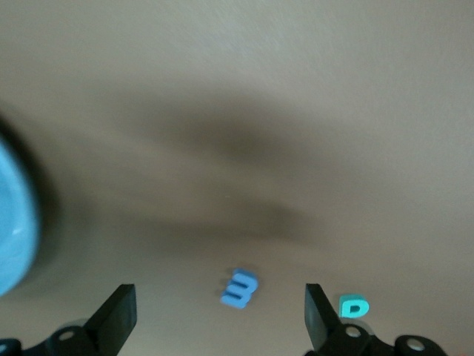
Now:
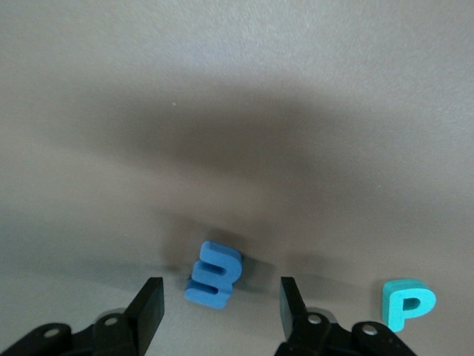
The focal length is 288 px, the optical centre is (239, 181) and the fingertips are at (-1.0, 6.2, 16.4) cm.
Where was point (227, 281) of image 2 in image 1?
[248, 292]
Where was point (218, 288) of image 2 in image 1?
[242, 296]
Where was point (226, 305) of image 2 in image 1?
[245, 306]
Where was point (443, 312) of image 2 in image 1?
[373, 315]
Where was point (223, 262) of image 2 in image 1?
[247, 281]
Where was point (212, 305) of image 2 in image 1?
[237, 306]
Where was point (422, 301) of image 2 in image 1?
[361, 307]
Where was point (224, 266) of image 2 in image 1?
[247, 283]
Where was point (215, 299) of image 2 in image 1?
[239, 302]
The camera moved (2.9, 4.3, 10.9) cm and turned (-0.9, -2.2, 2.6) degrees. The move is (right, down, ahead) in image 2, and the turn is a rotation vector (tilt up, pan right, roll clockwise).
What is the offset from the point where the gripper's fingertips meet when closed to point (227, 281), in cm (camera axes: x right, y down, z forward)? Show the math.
Match in image 1: (248, 292)
Lens distortion: small
Without the rotation = (248, 292) rotated by (0.9, 2.2, -2.6) degrees = (264, 286)
Shift in x = 264 - 227 = 37 px
Pixels from centre = 264 - 239 = 25 px
Depth = (focal length × move right - pixels from centre × move ahead) / shift = (288 × 2.9 - 25 × 10.9) / 37 = (835.2 - 272.5) / 37 = 562.7 / 37 = 15.2 cm
Right of the camera = (x - centre x) × depth / focal length = (227 - 239) × 15.2 / 288 = -0.6 cm
Down from the camera = (y - centre y) × depth / focal length = (281 - 181) × 15.2 / 288 = 5.3 cm
Offset = (right, down, depth) - fingertips = (-0.6, 5.3, 15.2) - (-1.0, 6.2, 16.4) = (0.4, -0.9, -1.2) cm
Between the fingers? yes
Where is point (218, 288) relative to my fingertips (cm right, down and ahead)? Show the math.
Match in image 1: (242, 296)
Lens distortion: small
Without the rotation = (242, 296) rotated by (0.9, 2.2, -2.6) degrees = (258, 290)
Shift in x = 258 - 218 = 40 px
Pixels from centre = 258 - 239 = 19 px
Depth = (focal length × move right - pixels from centre × move ahead) / shift = (288 × 2.9 - 19 × 10.9) / 40 = (835.2 - 207.1) / 40 = 628.1 / 40 = 15.7 cm
Right of the camera = (x - centre x) × depth / focal length = (218 - 239) × 15.7 / 288 = -1.1 cm
Down from the camera = (y - centre y) × depth / focal length = (288 - 181) × 15.7 / 288 = 5.8 cm
Offset = (right, down, depth) - fingertips = (-1.1, 5.8, 15.7) - (-1.0, 6.2, 16.4) = (-0.1, -0.4, -0.7) cm
Between the fingers? yes
